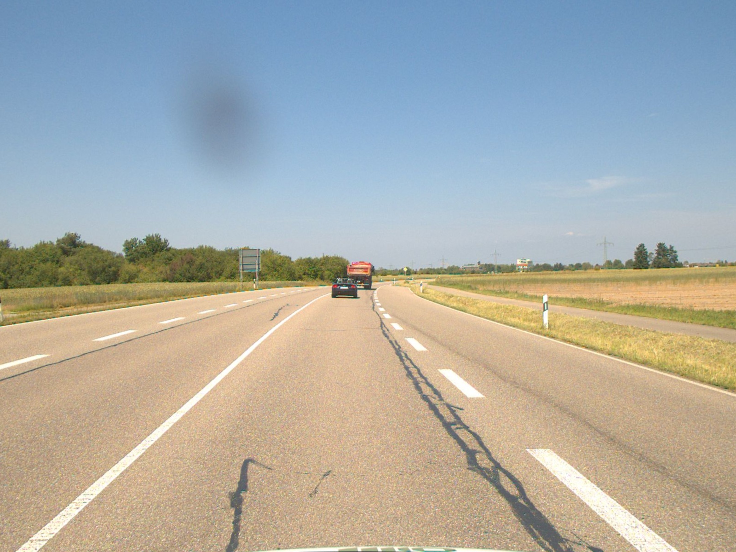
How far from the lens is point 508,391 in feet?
33.7

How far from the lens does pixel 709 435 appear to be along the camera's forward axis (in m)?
7.53

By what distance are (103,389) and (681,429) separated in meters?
7.05

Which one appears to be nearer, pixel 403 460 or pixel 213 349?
pixel 403 460

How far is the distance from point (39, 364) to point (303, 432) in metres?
6.95

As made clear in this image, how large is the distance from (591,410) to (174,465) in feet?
16.3

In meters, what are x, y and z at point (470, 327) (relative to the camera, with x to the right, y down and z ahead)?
(3.15, 1.52, 22.88)

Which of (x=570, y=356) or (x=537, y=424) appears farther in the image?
(x=570, y=356)

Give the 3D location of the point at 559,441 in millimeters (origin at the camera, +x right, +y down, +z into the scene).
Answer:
(1816, 1498, 7082)

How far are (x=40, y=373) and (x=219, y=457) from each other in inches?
247

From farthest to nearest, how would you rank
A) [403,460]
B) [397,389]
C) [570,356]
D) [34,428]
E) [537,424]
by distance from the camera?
[570,356] > [397,389] > [537,424] > [34,428] > [403,460]

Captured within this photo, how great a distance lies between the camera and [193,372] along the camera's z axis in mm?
11666

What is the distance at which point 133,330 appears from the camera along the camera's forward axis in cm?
1976

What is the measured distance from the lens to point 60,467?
19.3 ft

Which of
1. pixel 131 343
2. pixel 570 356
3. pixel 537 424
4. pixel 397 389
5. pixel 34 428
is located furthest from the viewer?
pixel 131 343

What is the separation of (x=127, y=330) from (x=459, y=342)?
884cm

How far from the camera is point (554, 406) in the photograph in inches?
354

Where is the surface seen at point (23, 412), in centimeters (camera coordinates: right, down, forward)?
(-381, 144, 817)

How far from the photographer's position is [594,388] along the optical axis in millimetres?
10558

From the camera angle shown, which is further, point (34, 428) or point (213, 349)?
point (213, 349)

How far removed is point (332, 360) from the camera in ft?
44.1

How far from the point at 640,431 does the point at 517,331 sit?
46.6 ft

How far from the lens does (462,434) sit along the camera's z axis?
7228 millimetres
